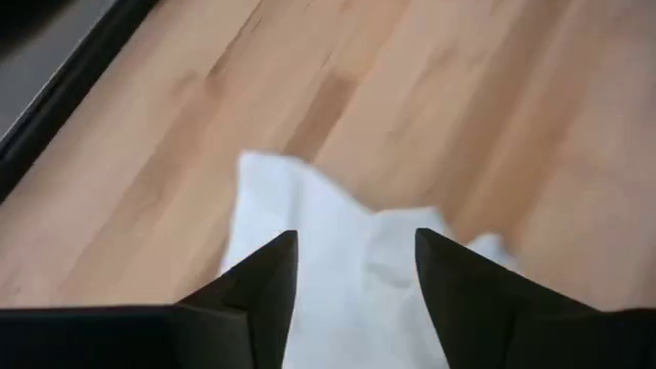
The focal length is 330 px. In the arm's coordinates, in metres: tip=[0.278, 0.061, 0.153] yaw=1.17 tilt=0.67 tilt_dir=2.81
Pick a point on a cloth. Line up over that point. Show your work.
Cloth: pixel (349, 277)
Spot straight below the gripper: (356, 274)
Offset right in the picture ≈ -0.005 m
Offset up in the picture ≈ -0.002 m
Picture right, in the arm's axes = (cos(yaw), sin(yaw)) = (cos(1.17), sin(1.17)) = (0.390, 0.921)
Picture up, in the arm's axes = (-sin(yaw), cos(yaw)) = (-0.921, 0.390)
Move = offset right × picture right + offset up × picture up = -0.005 × (0.390, 0.921) + (-0.002) × (-0.921, 0.390) = (0.000, -0.005) m
New position = tip + move = (0.278, 0.061) + (0.000, -0.005) = (0.278, 0.056) m
Distance to move = √(0.000² + (-0.005)²) = 0.005 m
Lined up to begin with (within 0.02 m)? 0.005 < 0.02, so yes
